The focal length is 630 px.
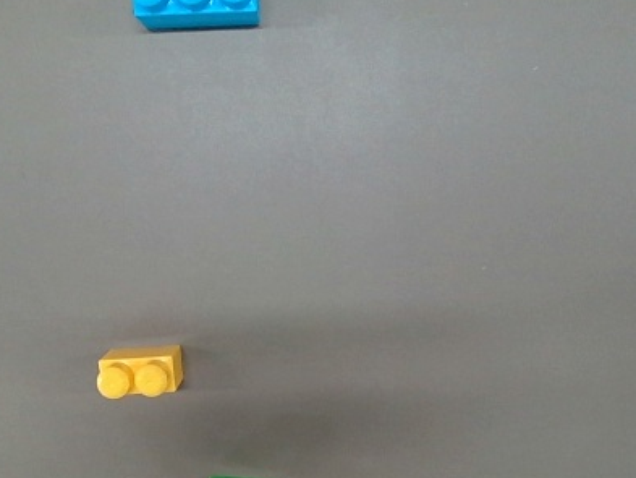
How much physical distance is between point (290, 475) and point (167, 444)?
0.380ft

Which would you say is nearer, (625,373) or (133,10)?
(133,10)

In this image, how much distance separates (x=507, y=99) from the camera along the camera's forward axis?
1.750 ft

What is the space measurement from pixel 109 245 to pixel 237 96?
0.167 m

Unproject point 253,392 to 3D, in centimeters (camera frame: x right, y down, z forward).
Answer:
(-5.8, 13.7, 54.9)

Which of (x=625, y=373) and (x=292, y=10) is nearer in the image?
(x=292, y=10)

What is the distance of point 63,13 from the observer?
1.679ft

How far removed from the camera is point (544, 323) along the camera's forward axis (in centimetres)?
55.2

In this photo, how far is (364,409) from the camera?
55.4 centimetres

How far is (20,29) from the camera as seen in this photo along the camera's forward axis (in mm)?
511

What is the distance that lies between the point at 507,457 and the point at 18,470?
0.449 meters

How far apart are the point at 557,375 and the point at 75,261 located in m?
0.433

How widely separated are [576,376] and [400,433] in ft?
0.529

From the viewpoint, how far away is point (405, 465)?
560 mm

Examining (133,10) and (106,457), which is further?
(106,457)

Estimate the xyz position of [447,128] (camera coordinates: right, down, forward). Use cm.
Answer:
(10.5, -8.9, 53.4)

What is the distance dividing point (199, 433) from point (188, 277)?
14.3 cm

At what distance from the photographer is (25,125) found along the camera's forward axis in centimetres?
51.9

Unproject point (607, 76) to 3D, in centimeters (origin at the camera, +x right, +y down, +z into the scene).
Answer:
(23.3, -12.9, 53.5)

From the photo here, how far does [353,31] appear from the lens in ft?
1.717

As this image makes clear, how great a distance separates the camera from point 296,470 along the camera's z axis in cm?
55.7
